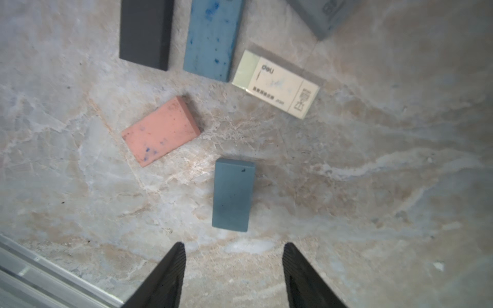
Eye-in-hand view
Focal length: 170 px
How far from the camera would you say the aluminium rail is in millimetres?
165
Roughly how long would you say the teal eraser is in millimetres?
46
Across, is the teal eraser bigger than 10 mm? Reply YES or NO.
YES
